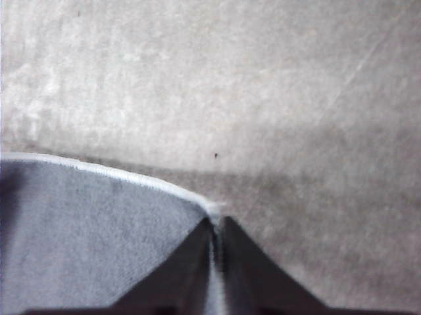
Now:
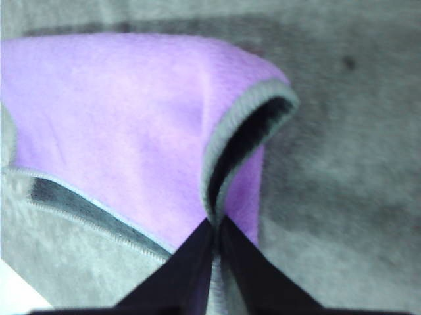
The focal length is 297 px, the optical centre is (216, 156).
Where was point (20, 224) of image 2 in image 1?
out of view
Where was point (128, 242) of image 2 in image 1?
out of view
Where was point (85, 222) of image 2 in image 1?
out of view
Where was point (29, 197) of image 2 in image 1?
out of view
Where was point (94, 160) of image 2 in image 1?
out of view
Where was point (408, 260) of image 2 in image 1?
out of view
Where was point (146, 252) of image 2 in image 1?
out of view
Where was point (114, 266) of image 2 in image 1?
out of view
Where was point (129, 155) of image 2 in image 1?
out of view
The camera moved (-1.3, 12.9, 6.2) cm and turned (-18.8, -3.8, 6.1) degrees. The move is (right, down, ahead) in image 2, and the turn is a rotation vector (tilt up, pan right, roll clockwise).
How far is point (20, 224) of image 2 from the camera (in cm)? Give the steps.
Same point in image 1: out of view, so can't triangulate
Estimated depth ≈ 32.6 cm
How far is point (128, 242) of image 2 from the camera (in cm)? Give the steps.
Same point in image 1: out of view, so can't triangulate
Estimated depth ≈ 18.4 cm
